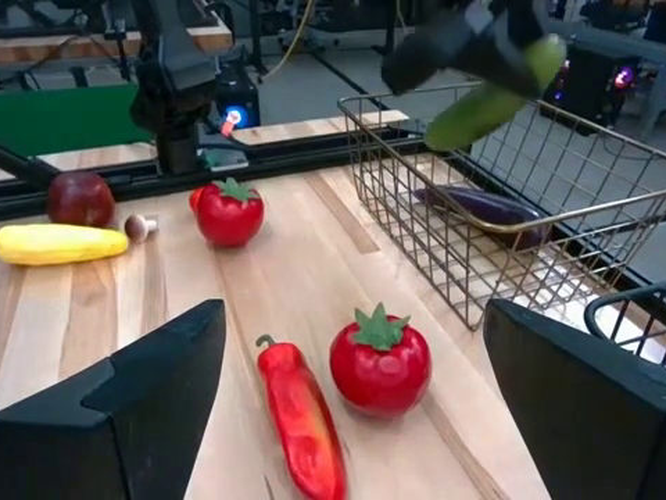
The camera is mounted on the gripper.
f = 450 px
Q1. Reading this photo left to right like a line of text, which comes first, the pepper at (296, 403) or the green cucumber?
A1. The pepper.

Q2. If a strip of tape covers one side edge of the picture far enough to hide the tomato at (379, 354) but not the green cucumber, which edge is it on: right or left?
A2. Left.

